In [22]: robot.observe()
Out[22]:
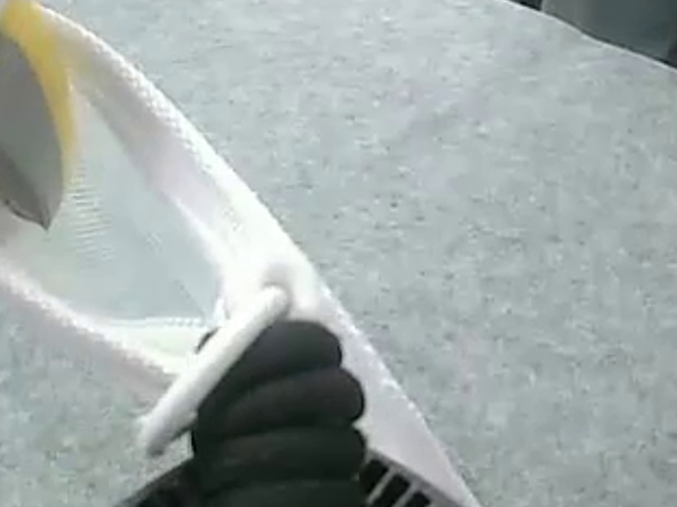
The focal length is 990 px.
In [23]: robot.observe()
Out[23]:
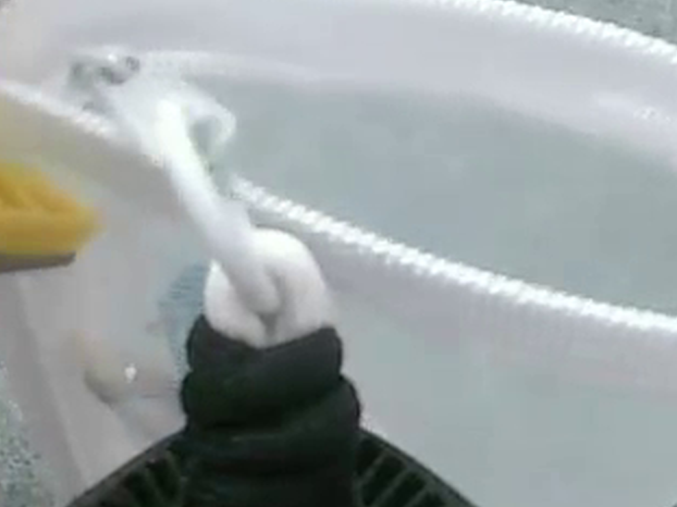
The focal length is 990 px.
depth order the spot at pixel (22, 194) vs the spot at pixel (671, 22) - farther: The spot at pixel (671, 22)
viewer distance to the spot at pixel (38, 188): 12.9 centimeters
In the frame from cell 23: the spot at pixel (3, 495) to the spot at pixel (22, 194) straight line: 20.2 centimeters
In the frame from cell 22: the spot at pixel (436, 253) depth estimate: 42.9 centimeters
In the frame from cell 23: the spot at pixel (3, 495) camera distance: 30.1 centimeters
